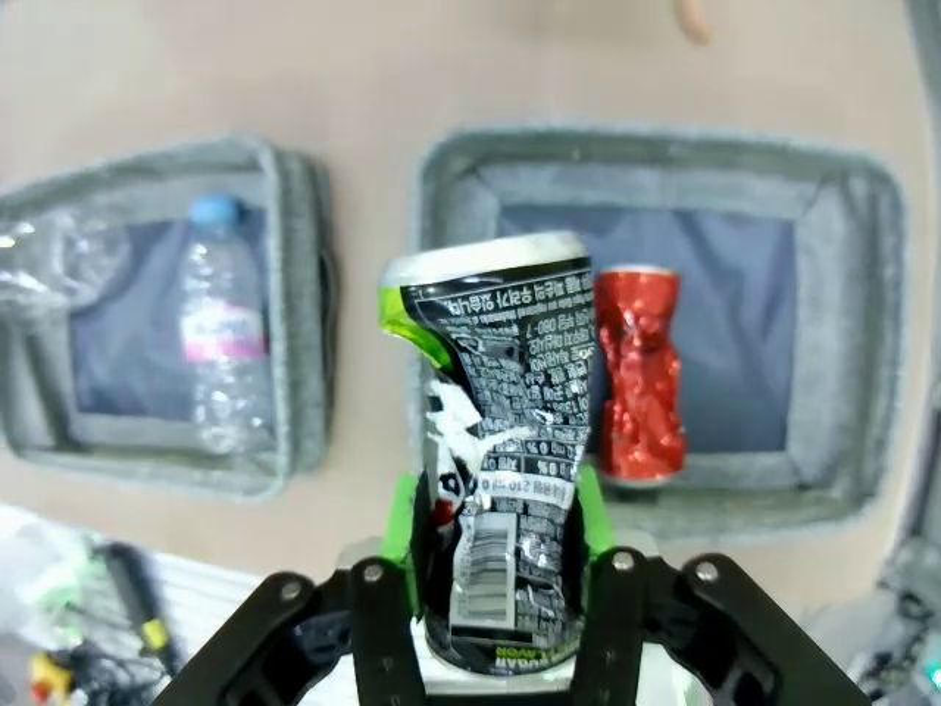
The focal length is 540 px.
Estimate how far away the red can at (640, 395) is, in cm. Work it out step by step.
Physical size ≈ 12.2 cm
Opposite edges: (638, 266), (643, 482)
Size in pixels = √((643 - 638)² + (482 - 266)²) = 216 px
Distance from the camera = focal length × physical size / size in pixels = 540 × 12.2 / 216 = 30.5 cm
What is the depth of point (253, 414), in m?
0.327
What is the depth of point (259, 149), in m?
0.269
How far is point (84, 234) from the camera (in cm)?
36.2
